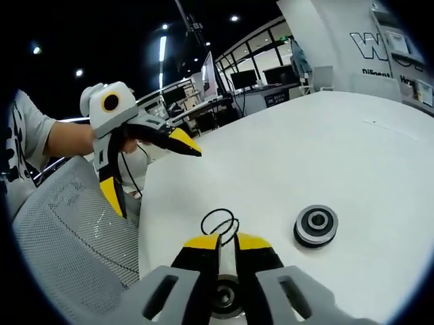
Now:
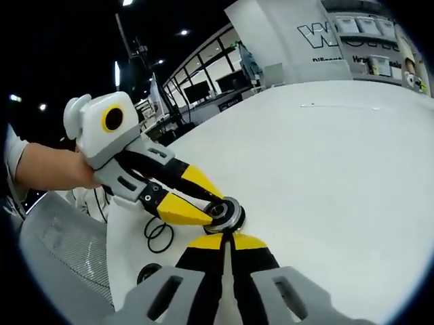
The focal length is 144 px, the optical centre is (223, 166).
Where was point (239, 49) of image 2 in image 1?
[291, 44]
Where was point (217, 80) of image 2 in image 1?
[264, 71]
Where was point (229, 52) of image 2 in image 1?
[279, 45]
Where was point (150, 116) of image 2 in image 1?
[191, 95]
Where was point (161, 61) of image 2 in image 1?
[208, 44]
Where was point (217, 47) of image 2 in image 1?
[266, 38]
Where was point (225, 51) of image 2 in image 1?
[275, 43]
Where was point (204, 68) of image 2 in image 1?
[252, 56]
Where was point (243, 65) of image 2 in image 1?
[293, 61]
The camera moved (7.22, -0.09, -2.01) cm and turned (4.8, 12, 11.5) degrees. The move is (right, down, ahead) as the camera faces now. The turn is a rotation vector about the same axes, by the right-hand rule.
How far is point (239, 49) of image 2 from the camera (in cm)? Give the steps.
Same point in image 1: (291, 44)
Lens distortion: too large to triangulate
Depth by eye ~ 181.0 cm
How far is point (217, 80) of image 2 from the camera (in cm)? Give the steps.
Same point in image 1: (264, 71)
Lens distortion: too large to triangulate
Depth by eye ~ 305.2 cm
